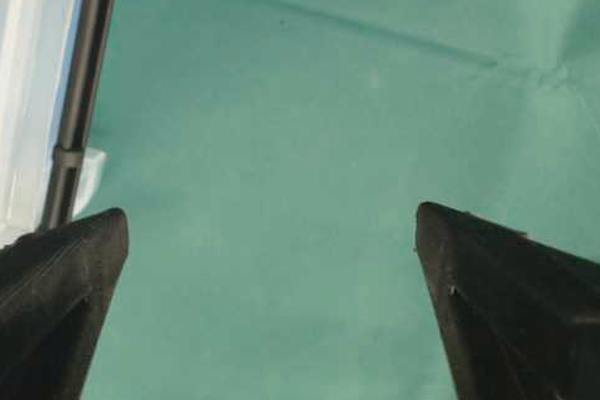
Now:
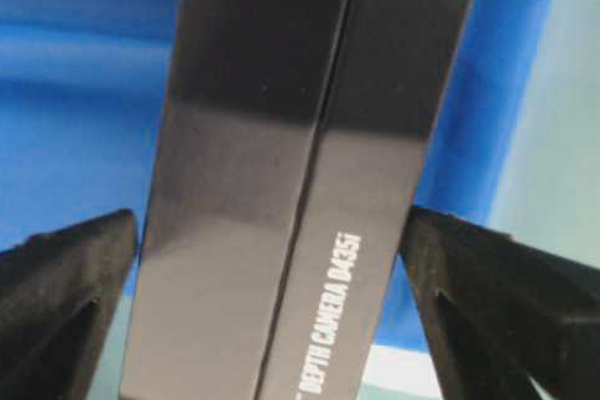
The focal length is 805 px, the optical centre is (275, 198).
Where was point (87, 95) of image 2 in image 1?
out of view
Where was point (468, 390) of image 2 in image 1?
on the gripper
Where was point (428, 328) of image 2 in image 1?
on the gripper
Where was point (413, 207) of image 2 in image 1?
on the gripper
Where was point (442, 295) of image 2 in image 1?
on the gripper
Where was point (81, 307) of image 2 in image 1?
on the gripper
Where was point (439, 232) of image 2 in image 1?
on the gripper
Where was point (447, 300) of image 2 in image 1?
on the gripper
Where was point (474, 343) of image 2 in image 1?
on the gripper
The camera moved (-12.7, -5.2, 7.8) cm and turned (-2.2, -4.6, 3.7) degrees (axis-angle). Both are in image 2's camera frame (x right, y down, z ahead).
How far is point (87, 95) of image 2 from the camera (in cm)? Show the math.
In image 1: out of view, so can't triangulate
Estimated depth ≈ 24.0 cm
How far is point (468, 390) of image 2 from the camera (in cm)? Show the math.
In image 1: it moves with the camera, so can't triangulate
Estimated depth ≈ 12.4 cm
